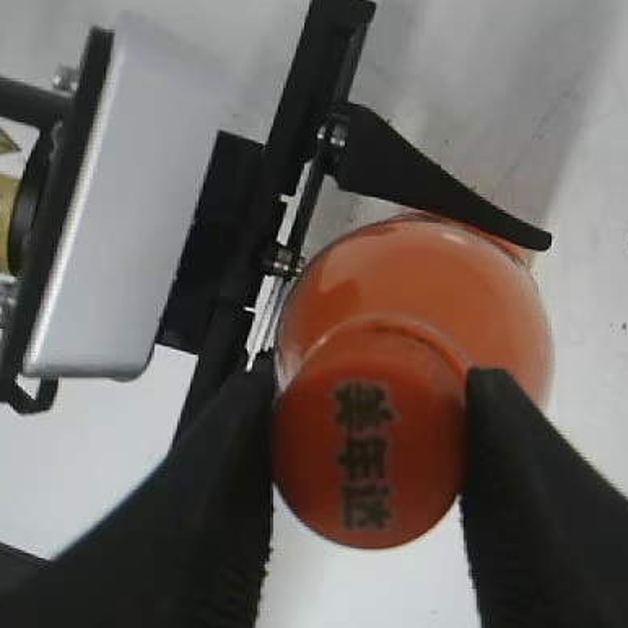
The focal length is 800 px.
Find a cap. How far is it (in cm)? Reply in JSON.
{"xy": [370, 417], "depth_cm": 11.0}
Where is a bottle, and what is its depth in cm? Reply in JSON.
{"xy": [417, 300], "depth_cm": 15.4}
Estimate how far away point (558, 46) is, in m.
0.334
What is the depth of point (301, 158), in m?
0.222
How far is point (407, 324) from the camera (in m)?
0.128
